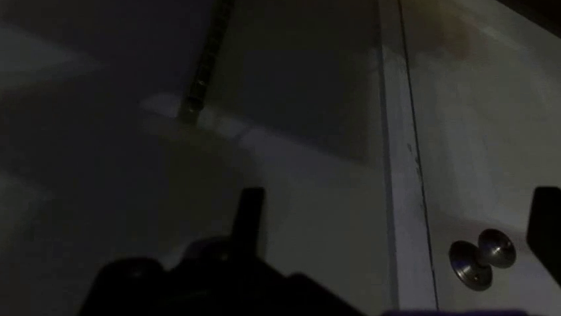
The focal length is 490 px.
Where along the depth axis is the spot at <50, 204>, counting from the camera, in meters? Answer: 0.424 meters.
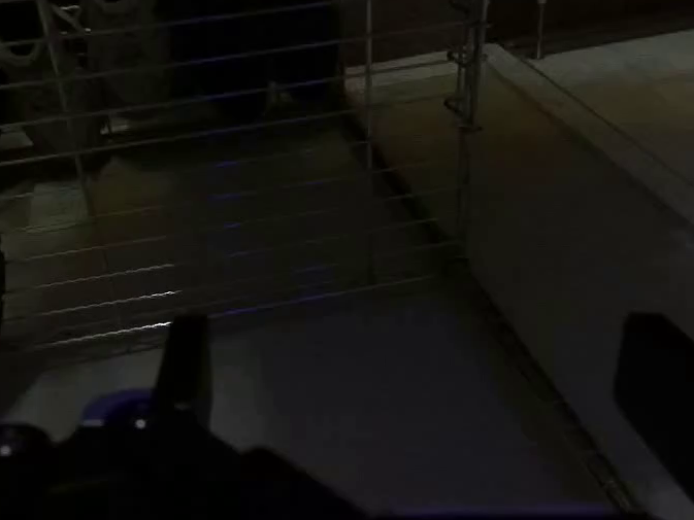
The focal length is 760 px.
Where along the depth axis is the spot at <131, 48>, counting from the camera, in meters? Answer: 0.917 meters.
